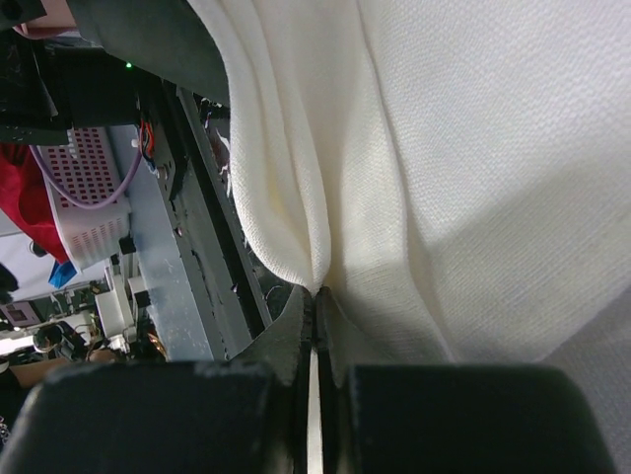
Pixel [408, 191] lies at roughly 0.106 metres from the camera.
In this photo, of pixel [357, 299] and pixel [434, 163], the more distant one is pixel [357, 299].
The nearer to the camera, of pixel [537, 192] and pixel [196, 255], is pixel [537, 192].
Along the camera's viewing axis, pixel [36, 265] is 2.705 metres out.
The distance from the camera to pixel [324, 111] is 0.125 metres.
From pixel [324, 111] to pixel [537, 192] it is 0.071 metres.
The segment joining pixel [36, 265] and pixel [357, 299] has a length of 3.271 metres.
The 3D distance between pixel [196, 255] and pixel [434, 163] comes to 0.267 metres.
